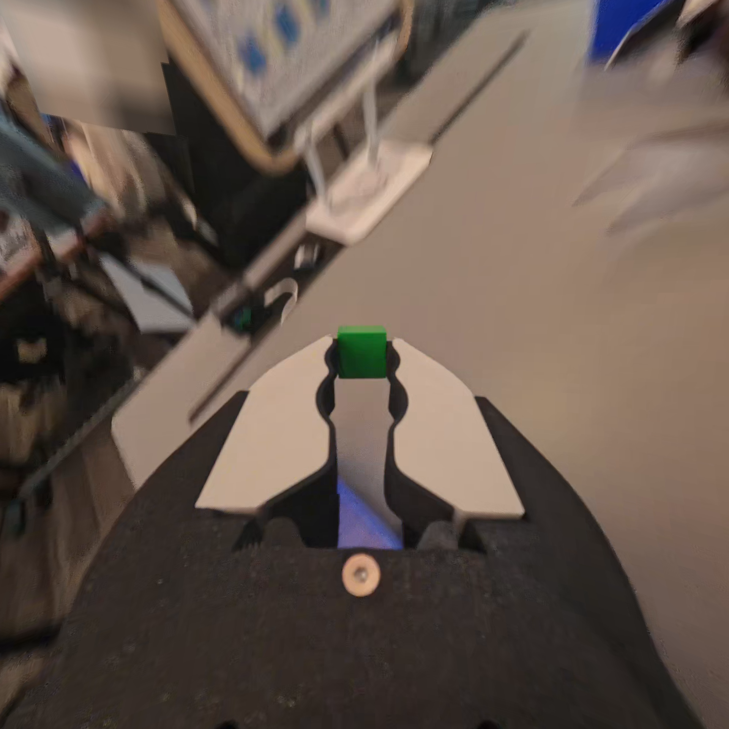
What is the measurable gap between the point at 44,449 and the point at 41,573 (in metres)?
0.808

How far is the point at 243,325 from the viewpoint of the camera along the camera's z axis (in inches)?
19.85

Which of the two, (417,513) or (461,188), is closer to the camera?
(417,513)

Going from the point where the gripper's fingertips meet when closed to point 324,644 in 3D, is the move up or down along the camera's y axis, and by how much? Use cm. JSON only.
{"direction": "down", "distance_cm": 4.8}

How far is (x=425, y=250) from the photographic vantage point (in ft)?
1.494

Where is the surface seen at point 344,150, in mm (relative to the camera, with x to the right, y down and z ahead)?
(-89, -976, 1395)

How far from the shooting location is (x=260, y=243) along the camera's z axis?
1.309m

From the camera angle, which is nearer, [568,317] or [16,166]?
[568,317]

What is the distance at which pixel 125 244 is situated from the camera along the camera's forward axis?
2884 mm

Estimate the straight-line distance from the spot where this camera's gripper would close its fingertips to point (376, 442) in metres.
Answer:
0.227

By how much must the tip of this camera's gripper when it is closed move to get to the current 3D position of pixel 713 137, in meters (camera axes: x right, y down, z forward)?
(0.418, -0.261, 0.222)

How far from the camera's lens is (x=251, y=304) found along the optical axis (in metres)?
0.491

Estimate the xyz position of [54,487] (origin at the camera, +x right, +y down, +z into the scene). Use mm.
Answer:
(-1755, 697, 1730)

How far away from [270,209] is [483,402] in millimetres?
1405

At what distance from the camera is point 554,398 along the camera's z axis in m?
0.301

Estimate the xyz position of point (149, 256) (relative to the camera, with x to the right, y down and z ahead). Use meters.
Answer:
(-1.858, -0.935, 2.637)

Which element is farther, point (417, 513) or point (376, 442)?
point (376, 442)

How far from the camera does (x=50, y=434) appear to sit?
1.986 meters

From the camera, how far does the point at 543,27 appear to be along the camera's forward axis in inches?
24.04

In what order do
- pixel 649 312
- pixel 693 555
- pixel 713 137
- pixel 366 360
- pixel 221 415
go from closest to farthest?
pixel 221 415 → pixel 366 360 → pixel 693 555 → pixel 649 312 → pixel 713 137

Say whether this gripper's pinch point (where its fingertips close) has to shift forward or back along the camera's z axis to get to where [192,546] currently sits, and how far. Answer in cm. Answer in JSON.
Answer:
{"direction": "back", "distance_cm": 8.7}

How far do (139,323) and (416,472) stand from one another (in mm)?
1904

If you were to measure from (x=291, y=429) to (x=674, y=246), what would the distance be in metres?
0.448

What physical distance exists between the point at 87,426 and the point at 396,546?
2.273m

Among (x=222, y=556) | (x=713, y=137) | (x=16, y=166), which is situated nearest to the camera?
(x=222, y=556)

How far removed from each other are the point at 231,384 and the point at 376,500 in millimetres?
295

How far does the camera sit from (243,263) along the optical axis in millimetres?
1296
